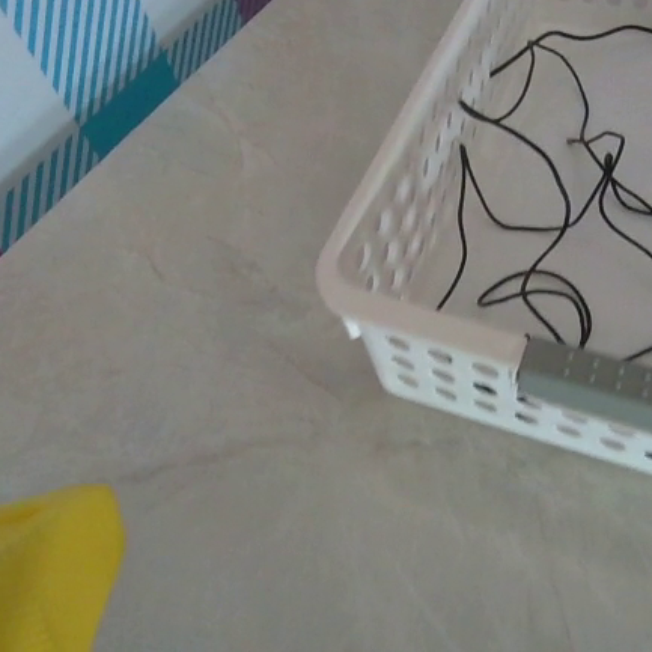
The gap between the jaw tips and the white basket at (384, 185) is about 0.124 m.
